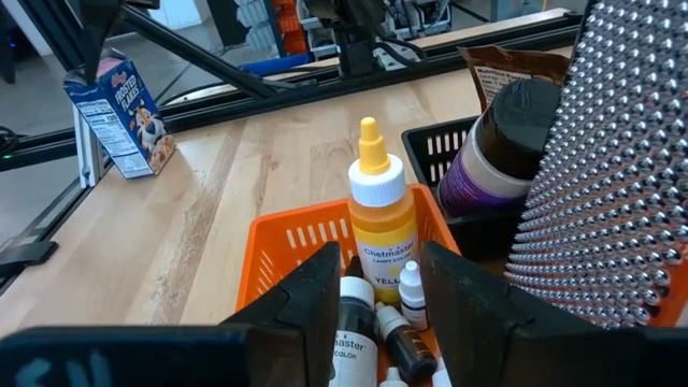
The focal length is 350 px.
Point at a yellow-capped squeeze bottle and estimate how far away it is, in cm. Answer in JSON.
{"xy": [378, 215], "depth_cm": 17.0}
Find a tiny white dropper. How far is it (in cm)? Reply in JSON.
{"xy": [412, 292], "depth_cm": 18.2}
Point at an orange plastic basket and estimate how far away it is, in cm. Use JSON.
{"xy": [282, 239], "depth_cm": 22.6}
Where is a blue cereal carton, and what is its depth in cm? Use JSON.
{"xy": [119, 113], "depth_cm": 36.9}
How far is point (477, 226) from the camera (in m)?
0.194
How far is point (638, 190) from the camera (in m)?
0.088
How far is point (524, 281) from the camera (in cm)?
14.8
